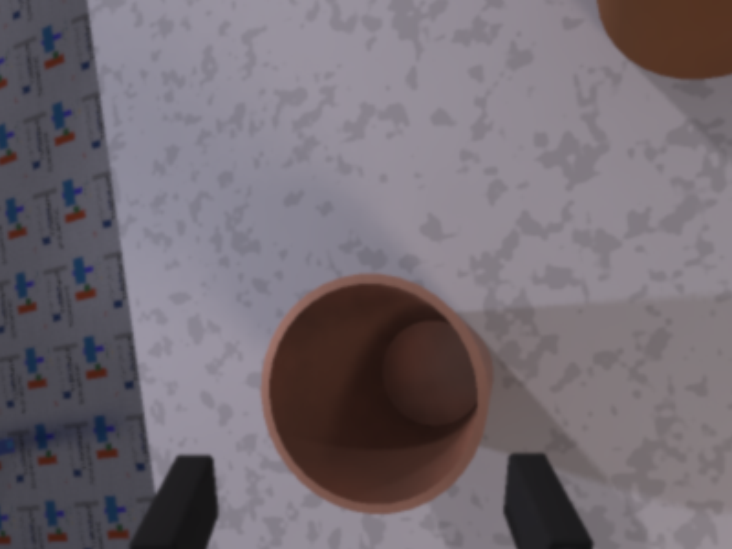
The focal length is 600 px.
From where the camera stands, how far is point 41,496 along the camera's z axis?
1.271m

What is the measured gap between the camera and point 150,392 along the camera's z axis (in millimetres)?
315

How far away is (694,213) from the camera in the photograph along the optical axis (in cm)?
23.5

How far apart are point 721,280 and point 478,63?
132 mm

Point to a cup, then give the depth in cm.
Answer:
(376, 394), 25.7 cm

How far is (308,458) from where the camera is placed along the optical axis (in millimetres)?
195

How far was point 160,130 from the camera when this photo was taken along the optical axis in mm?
324

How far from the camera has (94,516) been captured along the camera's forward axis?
47.97 inches

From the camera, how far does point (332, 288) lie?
18.9 centimetres

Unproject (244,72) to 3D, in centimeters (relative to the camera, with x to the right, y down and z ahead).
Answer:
(-6.0, -9.8, 30.8)

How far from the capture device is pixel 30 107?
4.425ft

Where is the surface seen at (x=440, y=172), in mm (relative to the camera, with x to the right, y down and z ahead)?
(32, -43, 270)
